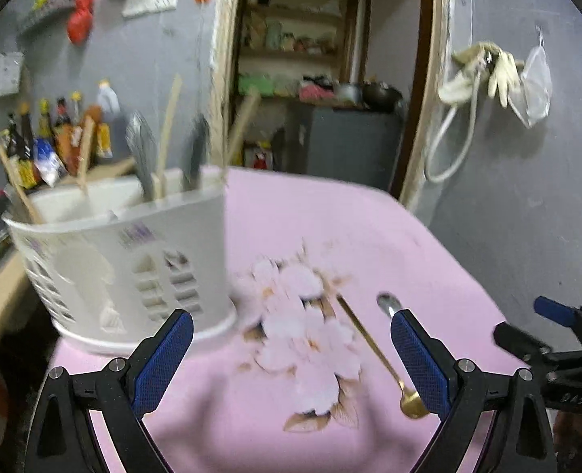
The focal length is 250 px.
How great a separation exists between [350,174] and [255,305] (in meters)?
1.085

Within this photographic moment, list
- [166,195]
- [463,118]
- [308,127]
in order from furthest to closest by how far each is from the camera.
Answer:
[308,127]
[463,118]
[166,195]

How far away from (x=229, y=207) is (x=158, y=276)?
0.240 meters

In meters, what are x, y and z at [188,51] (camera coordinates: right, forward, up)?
(-0.281, 0.503, 0.516)

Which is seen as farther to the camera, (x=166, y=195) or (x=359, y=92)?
(x=359, y=92)

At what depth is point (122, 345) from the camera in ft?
0.470

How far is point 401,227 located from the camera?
0.368m

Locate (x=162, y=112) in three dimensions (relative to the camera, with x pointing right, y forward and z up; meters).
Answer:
(-0.373, 0.587, 0.362)

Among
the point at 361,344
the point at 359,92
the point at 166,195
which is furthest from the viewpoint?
the point at 359,92

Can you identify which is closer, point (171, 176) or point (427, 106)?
point (171, 176)

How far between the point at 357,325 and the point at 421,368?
145 millimetres

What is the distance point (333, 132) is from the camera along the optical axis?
105.0cm

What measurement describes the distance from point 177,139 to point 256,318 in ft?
2.109

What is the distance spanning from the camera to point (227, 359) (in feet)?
0.556

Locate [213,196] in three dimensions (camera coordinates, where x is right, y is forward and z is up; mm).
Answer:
(-42, 130, 22)

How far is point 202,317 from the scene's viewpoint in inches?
6.39

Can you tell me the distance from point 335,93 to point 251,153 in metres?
0.776

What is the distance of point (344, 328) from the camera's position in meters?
0.209

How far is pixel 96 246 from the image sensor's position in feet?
0.340

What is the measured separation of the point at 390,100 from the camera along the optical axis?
1.034m

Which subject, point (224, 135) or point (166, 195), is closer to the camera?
point (166, 195)

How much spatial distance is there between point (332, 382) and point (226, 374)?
78mm

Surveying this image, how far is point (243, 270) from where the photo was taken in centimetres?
26.0
